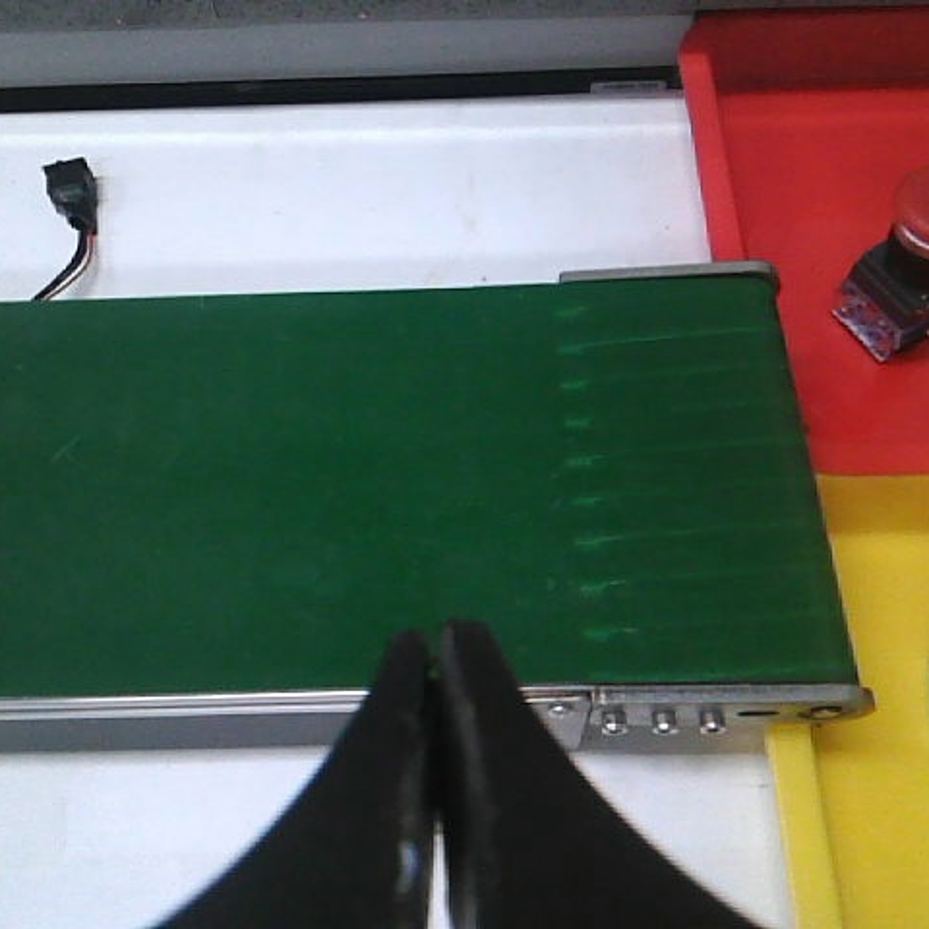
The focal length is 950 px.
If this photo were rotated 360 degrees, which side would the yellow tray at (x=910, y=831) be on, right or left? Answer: right
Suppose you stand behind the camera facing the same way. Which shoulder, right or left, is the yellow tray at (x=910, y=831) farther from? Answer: left
